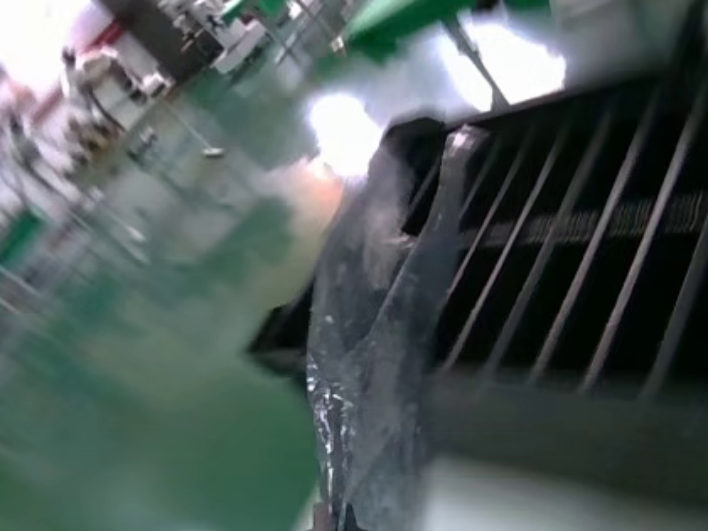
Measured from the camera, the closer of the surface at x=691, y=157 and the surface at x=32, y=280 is the surface at x=691, y=157.
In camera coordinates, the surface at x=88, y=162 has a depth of 4.57 m.
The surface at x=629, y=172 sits 0.52 m from the camera.
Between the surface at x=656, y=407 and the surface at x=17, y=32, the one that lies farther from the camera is the surface at x=17, y=32.
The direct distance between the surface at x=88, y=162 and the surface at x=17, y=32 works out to 3.67 m.
